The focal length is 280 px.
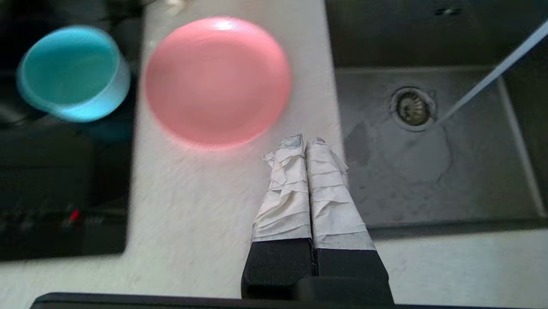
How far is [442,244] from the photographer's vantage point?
1.211 ft

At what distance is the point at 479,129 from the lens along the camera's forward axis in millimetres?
698

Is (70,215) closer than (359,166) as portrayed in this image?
Yes

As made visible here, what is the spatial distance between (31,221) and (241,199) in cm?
27.0

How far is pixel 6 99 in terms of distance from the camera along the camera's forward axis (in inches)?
15.49

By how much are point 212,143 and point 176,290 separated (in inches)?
7.47

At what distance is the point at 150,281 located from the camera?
338 mm

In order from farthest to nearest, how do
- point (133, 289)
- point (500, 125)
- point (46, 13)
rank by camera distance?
1. point (500, 125)
2. point (46, 13)
3. point (133, 289)

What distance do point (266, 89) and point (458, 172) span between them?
1.768 ft

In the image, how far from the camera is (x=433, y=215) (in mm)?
626

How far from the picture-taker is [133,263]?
0.34 metres

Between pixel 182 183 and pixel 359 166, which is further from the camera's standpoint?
pixel 359 166

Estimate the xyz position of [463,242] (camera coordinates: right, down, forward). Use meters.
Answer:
(0.260, 0.118, 0.371)

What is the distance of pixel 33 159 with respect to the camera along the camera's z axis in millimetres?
372

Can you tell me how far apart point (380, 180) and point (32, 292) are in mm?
635

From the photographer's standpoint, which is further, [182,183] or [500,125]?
[500,125]

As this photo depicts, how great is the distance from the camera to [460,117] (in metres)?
0.71

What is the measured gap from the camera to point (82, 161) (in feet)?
1.23

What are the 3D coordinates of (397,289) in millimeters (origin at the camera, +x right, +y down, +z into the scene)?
(159, 170, 349)

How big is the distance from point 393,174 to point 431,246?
0.30 meters

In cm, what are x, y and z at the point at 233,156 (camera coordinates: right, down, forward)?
(-5.6, 0.0, 39.0)

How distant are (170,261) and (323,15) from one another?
0.45 metres

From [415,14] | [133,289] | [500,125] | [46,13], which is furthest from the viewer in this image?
[500,125]
